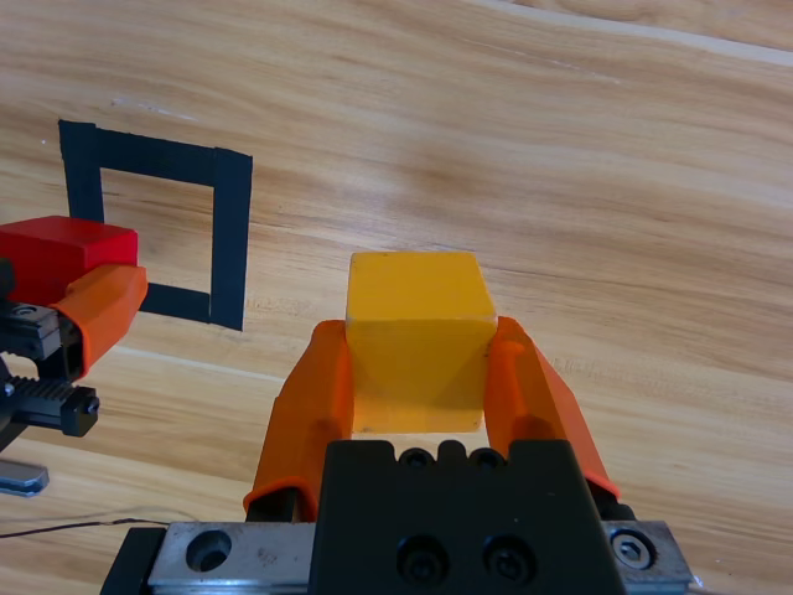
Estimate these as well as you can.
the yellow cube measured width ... 0.038 m
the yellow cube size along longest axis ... 0.055 m
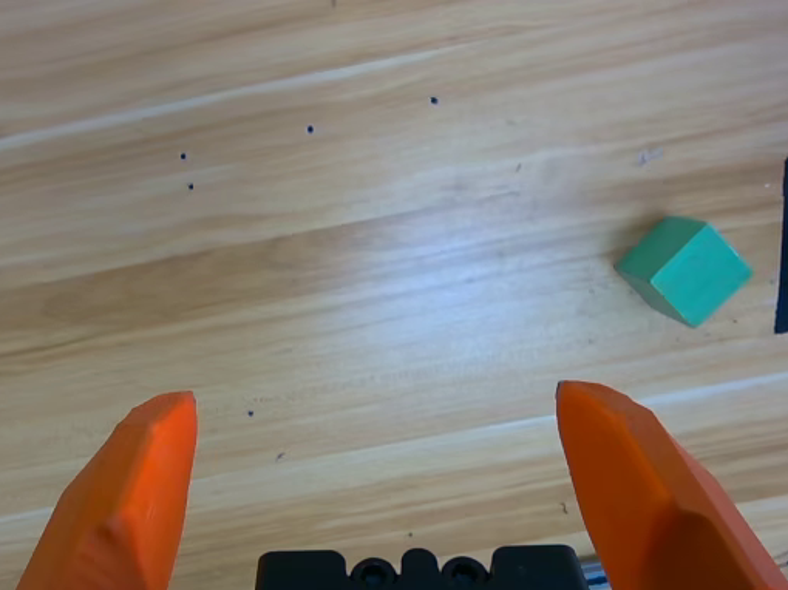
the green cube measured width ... 0.055 m
